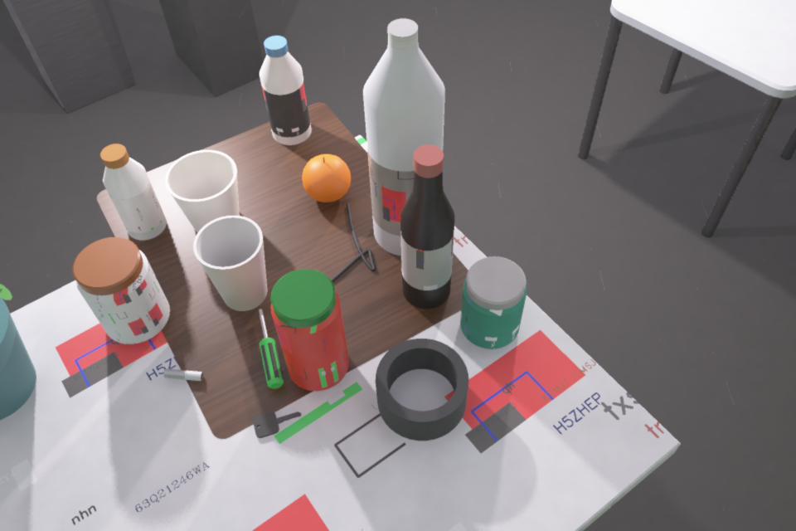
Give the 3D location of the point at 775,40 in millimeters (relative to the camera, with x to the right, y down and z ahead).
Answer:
(778, -464, 1479)

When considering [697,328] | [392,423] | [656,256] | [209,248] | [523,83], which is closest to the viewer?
[392,423]

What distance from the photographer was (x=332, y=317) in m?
0.72

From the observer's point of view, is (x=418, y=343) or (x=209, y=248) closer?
(x=418, y=343)

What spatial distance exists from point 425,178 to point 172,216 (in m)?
0.43

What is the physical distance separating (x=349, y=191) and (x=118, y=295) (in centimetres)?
35.0

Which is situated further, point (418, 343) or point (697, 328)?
point (697, 328)

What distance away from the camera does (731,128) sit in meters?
1.99

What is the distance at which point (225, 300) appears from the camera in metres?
0.88

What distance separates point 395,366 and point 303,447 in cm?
13.2

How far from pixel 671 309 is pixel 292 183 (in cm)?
101.3

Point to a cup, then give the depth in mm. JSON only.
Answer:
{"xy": [230, 250], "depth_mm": 877}

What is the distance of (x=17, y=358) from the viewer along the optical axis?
2.536 ft

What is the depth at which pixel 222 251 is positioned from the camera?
872 mm

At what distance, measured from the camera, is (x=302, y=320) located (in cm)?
70.0

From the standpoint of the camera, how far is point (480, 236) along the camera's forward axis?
69.94 inches

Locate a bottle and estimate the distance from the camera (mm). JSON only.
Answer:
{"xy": [284, 94], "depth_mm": 986}

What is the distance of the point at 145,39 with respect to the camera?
7.539ft

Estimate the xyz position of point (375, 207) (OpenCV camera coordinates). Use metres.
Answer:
(-0.028, -0.071, 0.889)
